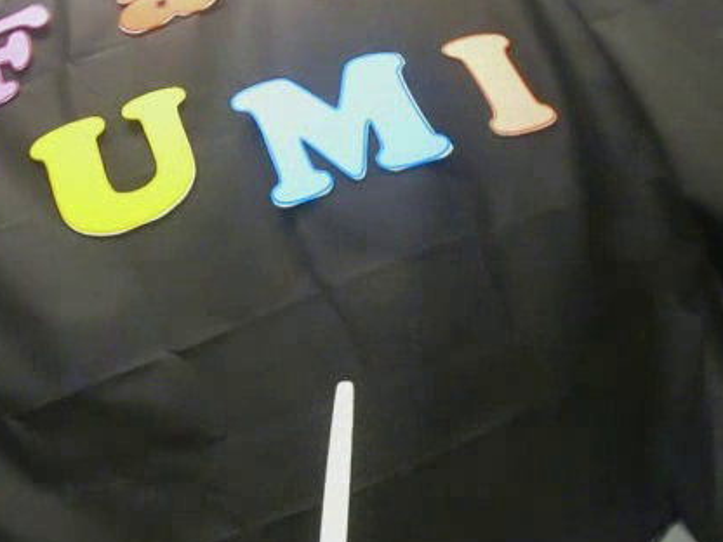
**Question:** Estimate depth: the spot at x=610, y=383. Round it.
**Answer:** about 111 centimeters

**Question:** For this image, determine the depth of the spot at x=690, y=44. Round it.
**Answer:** about 99 centimeters

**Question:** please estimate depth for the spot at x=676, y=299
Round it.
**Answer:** about 113 centimeters

